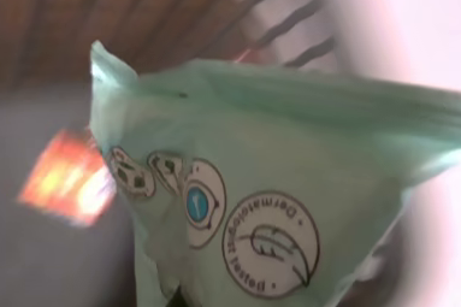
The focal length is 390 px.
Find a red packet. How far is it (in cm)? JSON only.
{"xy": [69, 188], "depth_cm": 37.6}
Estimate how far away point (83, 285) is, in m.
0.367
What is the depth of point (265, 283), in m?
0.071
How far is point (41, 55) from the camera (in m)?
0.369
